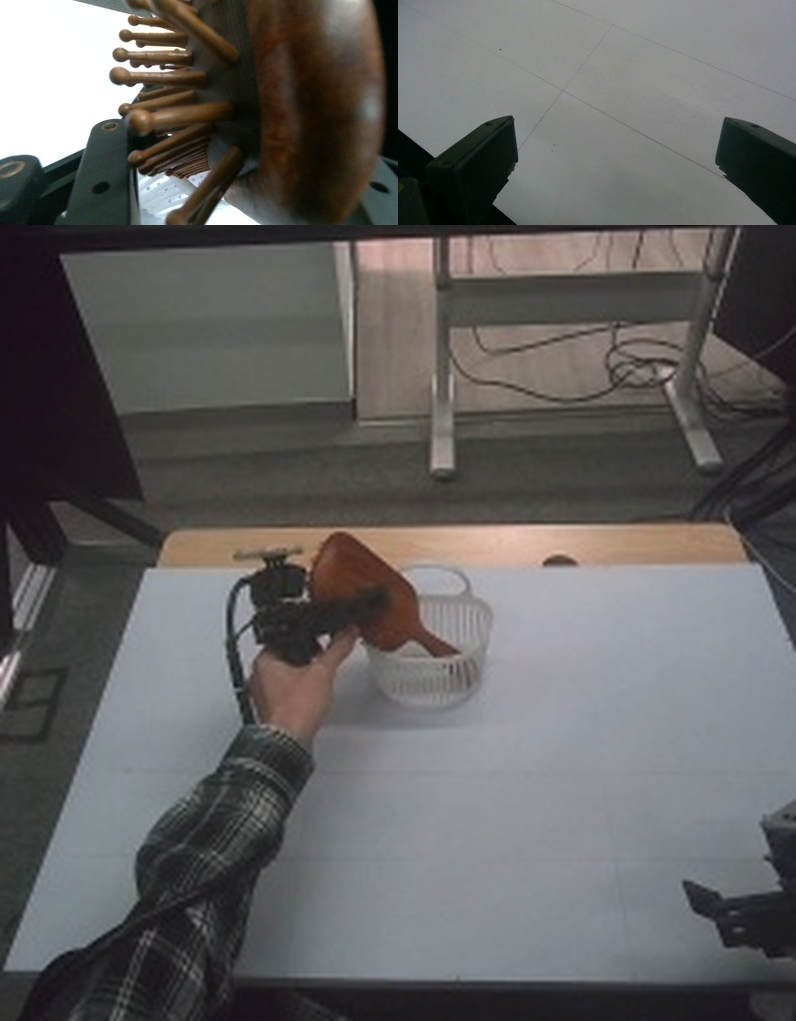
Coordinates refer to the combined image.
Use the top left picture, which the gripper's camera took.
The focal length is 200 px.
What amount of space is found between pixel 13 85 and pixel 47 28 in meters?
0.086

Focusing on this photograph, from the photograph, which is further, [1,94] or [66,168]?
[1,94]

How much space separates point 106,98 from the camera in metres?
0.218

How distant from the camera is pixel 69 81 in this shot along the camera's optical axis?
0.204 meters

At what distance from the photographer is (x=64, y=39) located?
227 mm

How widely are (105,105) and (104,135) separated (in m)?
0.144

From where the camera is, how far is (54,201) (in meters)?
0.068

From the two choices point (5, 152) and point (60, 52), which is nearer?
point (5, 152)

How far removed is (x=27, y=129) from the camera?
0.538 ft

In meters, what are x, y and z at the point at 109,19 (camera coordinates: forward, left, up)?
(0.295, 0.131, 0.137)

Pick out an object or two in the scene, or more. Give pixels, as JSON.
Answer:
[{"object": "hairbrush", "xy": [300, 112]}]

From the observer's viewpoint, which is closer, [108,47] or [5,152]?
[5,152]

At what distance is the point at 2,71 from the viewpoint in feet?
0.566

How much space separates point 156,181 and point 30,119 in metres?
0.120

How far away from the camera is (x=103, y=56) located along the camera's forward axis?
9.76 inches

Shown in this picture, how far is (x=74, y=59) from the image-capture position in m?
0.221

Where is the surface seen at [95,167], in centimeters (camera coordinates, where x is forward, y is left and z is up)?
(6.7, 3.4, -1.8)

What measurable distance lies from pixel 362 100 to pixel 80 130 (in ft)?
0.669
